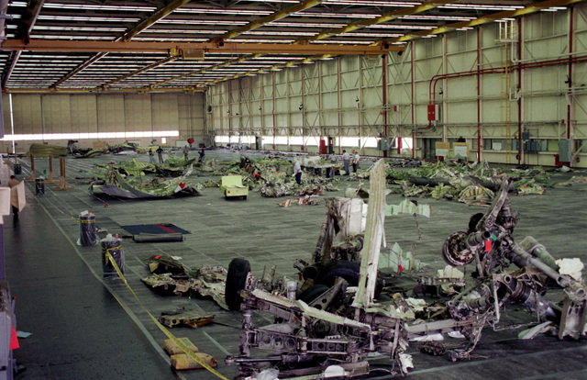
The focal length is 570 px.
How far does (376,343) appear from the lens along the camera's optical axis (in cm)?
644

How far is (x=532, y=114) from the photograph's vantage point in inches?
1294

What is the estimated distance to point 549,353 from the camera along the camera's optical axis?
7156 millimetres

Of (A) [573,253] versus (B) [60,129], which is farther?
(B) [60,129]

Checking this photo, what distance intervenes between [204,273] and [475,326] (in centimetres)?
550

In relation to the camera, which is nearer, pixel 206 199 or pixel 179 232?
pixel 179 232

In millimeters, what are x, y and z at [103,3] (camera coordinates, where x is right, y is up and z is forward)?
(-8796, 8626, 26547)

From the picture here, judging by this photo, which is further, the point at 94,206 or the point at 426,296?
the point at 94,206

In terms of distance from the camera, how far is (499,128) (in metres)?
35.2

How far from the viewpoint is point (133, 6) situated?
27.6m

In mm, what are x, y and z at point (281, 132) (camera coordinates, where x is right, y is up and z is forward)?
(-1324, 6128, 61406)

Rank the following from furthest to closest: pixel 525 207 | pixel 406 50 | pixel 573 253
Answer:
1. pixel 406 50
2. pixel 525 207
3. pixel 573 253

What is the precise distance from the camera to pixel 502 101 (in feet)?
113

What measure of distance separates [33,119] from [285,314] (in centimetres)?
7538

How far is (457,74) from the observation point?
37.6 m

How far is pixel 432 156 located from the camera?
41.2m

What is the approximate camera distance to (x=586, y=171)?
2892 centimetres

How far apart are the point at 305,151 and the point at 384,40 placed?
1773 centimetres

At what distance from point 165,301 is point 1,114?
4596mm

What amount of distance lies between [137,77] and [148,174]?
91.2 ft

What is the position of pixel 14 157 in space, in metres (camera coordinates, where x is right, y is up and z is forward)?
(-31.48, 3.67, 64.75)

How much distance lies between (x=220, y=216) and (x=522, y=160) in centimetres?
2122

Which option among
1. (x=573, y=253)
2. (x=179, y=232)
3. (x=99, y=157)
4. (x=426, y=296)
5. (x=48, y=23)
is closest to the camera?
(x=426, y=296)
